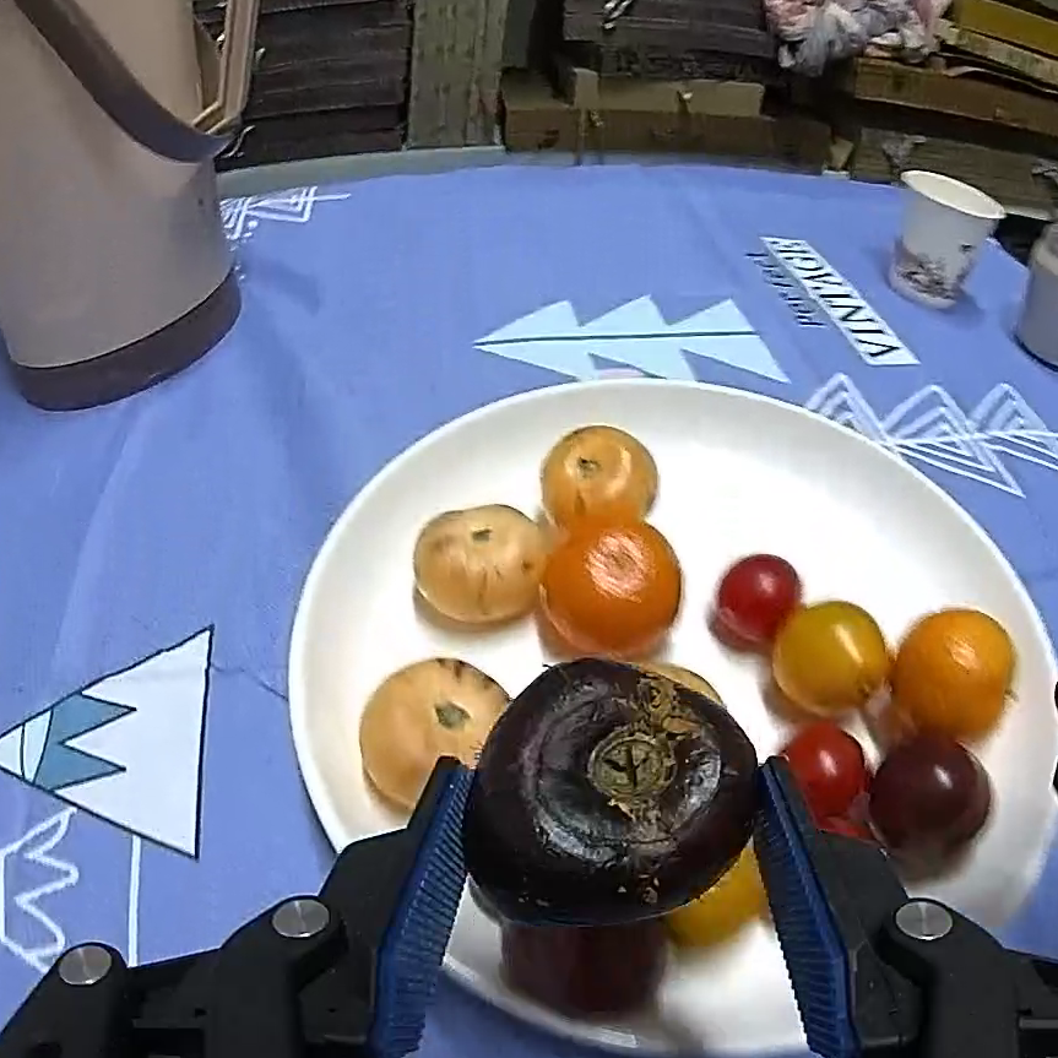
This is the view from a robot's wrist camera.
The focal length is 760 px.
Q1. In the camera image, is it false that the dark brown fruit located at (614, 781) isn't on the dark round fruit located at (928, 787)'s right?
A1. no

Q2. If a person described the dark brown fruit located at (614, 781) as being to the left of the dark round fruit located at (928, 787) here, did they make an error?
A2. no

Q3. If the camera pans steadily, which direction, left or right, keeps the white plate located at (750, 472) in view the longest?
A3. right

